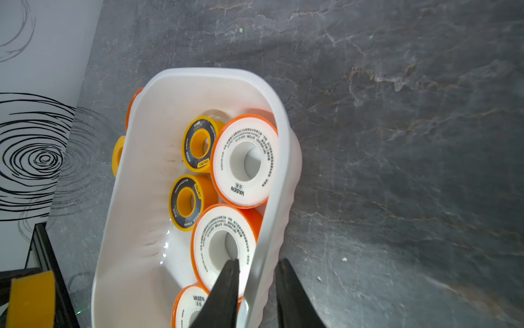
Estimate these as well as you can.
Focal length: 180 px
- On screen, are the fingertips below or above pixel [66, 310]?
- above
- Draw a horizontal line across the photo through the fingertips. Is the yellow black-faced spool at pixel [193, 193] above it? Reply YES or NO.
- YES
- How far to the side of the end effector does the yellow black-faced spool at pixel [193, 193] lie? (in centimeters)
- 6.4 cm to the left
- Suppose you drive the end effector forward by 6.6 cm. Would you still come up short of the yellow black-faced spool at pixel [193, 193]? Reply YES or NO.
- YES
